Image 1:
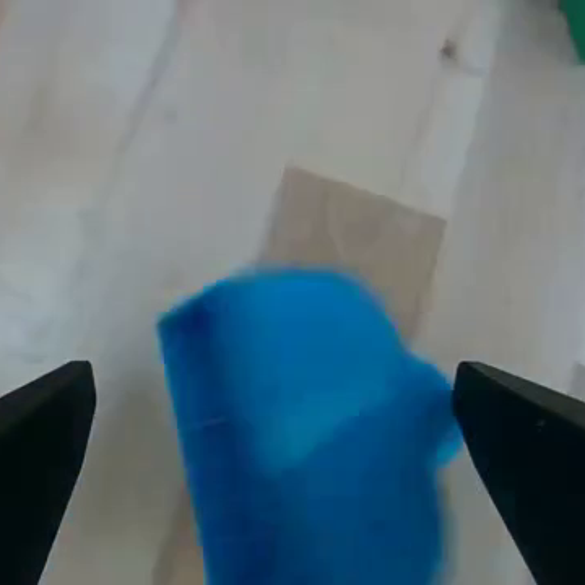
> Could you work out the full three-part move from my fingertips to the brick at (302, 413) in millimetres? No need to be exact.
That's 4 mm to the right, 2 mm down and 6 mm back.
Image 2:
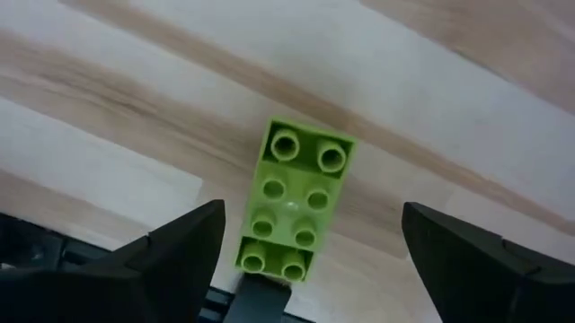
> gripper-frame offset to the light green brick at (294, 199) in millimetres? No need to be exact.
Roughly 8 mm to the left, 6 mm up and 0 mm forward.
